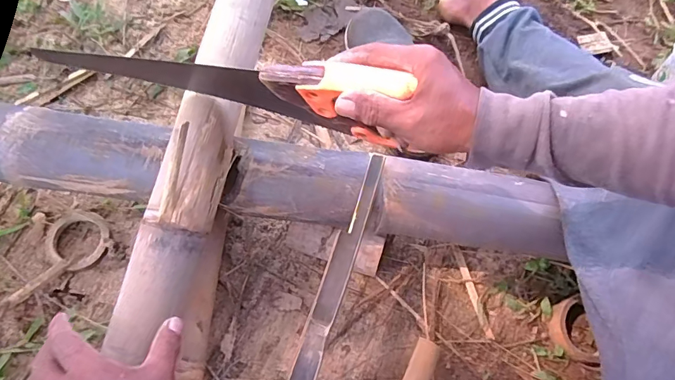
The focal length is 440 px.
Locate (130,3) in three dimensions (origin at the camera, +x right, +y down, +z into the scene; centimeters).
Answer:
(-38.9, -35.1, 82.1)

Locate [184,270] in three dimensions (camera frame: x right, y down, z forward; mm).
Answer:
(-164, 87, 468)

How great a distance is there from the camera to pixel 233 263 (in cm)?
61.1

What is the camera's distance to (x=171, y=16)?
2.646 ft

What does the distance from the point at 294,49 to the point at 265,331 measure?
18.86 inches

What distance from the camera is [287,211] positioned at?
1.719 feet

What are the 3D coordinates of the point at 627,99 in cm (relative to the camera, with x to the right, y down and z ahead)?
(21.4, -6.7, 32.2)

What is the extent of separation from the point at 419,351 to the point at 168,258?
0.306 m

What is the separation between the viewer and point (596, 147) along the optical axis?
12.40 inches

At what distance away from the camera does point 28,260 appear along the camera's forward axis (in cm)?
60.9

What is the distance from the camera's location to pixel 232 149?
501 mm

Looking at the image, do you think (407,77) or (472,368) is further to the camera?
(472,368)

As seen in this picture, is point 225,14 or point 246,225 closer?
point 225,14

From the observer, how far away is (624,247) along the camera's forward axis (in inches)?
17.83

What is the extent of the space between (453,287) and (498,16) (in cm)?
44.4

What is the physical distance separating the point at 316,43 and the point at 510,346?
0.577 metres

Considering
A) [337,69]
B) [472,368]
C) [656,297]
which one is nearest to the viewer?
[337,69]

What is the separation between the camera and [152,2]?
2.706 ft

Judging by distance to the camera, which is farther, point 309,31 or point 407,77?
point 309,31

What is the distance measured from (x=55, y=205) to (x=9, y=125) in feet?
0.575

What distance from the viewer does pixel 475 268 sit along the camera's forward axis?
618 mm

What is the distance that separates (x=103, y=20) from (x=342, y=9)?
0.436m

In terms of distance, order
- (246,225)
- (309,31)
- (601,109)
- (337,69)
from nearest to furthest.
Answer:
1. (601,109)
2. (337,69)
3. (246,225)
4. (309,31)
